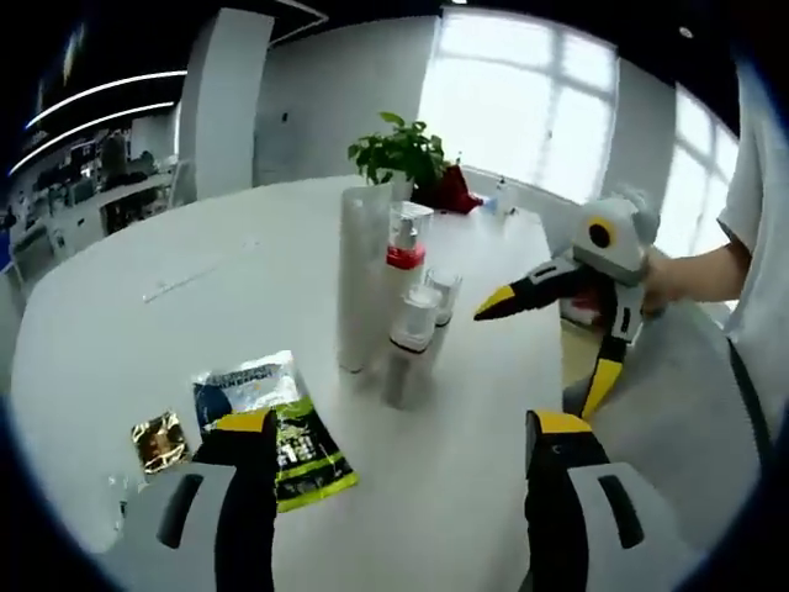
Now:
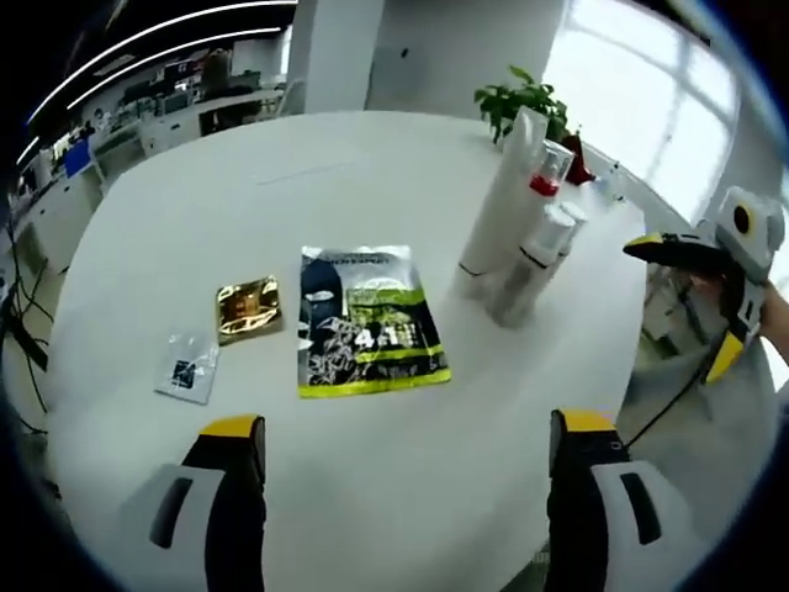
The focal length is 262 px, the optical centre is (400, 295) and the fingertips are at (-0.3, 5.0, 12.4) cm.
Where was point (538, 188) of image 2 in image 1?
[397, 263]
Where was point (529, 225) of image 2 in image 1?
[393, 310]
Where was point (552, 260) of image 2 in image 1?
[428, 340]
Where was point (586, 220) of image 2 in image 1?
[456, 281]
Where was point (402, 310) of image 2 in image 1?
[294, 423]
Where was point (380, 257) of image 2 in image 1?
[263, 370]
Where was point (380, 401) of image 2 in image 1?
[298, 517]
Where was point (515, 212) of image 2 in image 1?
[375, 300]
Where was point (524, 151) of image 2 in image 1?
[364, 234]
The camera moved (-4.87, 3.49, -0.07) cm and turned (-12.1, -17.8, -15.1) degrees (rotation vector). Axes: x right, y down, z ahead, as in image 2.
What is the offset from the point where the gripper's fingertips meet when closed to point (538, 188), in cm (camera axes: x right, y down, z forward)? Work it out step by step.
Same point in image 1: (397, 263)
Lens distortion: too large to triangulate
Depth by eye: about 19.8 cm
Right of the camera: about 12.4 cm
Down from the camera: about -9.7 cm
From the fingertips = (right, down, depth) - fingertips = (12.4, -9.7, 19.8) - (-0.3, 5.0, 12.4) = (12.7, -14.7, 7.4) cm
Is that point where the fingertips would close? no
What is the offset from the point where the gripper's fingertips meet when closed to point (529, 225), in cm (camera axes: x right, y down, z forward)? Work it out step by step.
Same point in image 1: (393, 310)
Lens distortion: too large to triangulate
Depth by eye: about 22.2 cm
Right of the camera: about 12.3 cm
Down from the camera: about -6.8 cm
From the fingertips = (right, down, depth) - fingertips = (12.3, -6.8, 22.2) - (-0.3, 5.0, 12.4) = (12.6, -11.8, 9.8) cm
Is that point where the fingertips would close? no
